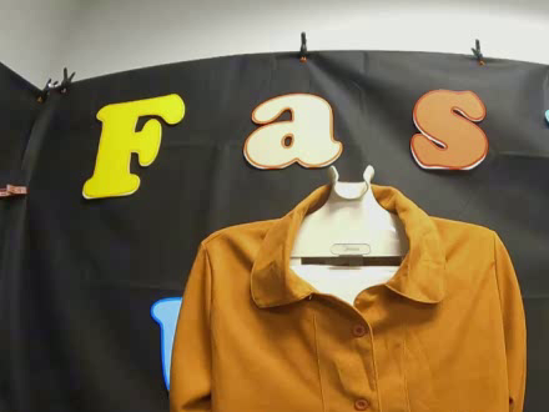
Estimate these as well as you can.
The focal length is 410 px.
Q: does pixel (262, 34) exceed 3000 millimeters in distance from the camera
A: nope
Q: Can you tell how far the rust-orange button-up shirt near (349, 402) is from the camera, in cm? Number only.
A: 39.1
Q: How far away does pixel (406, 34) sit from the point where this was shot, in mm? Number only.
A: 1128
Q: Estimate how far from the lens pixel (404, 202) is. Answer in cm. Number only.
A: 49.7
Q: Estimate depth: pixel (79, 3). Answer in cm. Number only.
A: 147.1
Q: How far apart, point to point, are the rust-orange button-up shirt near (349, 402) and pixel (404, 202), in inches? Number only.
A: 11.3
